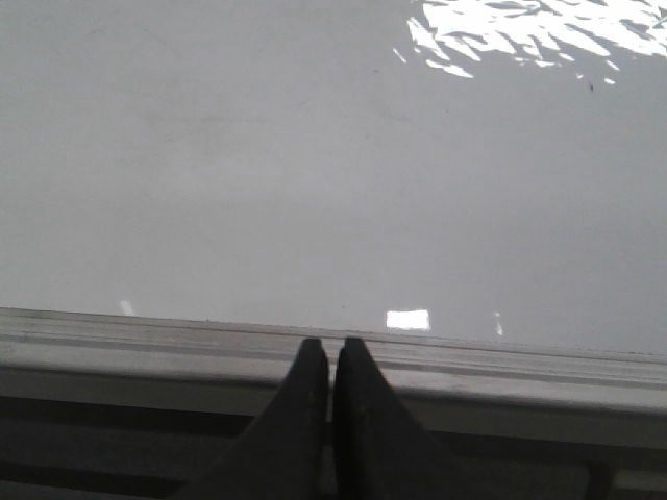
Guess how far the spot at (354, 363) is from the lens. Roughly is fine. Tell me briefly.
The spot at (354, 363) sits about 98 millimeters away.
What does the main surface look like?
It is a smooth, pale grey surface with a raised edge along the near side.
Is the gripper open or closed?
The gripper looks closed or nearly closed, with its fingers close together.
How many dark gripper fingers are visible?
There are two dark gripper fingers.
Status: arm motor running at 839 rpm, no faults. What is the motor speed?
The motor speed is 839 rpm.
